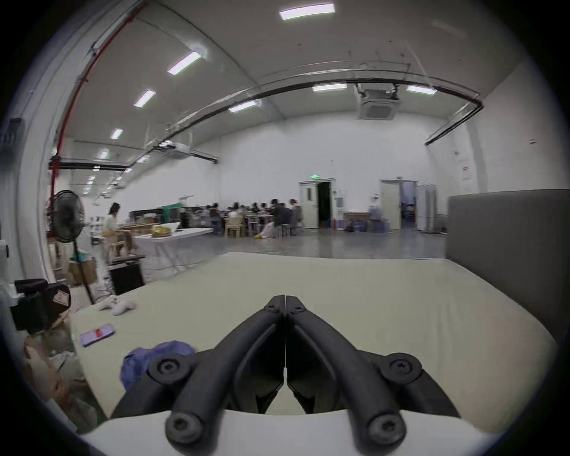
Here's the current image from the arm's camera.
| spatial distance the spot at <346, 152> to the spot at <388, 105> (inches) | 148.9 |
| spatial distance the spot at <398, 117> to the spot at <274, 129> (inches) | 232.6 |
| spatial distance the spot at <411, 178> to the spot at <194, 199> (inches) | 454.7 |
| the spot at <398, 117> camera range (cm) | 537.0 |
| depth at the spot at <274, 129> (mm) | 7288 |
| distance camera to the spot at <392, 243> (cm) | 401.7 |
